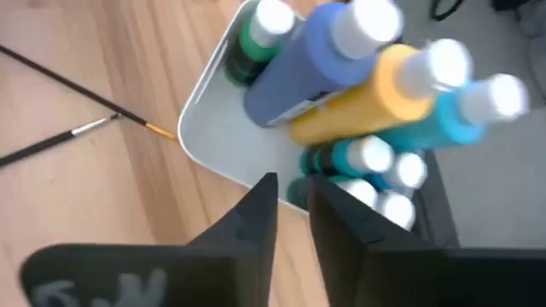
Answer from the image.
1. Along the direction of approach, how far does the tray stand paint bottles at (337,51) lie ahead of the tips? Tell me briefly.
Close to 2.7 inches.
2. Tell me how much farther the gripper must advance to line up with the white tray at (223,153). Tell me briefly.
6.1 inches along the approach axis.
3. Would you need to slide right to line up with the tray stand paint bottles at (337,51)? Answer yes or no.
Yes.
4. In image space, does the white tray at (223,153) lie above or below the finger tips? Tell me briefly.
The white tray at (223,153) appears above the finger tips in the photo.
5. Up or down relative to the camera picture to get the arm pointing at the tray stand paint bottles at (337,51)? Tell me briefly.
Up.
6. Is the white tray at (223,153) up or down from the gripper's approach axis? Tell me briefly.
Move down.
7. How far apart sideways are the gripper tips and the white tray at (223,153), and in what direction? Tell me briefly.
It's 2.2 inches to the left.
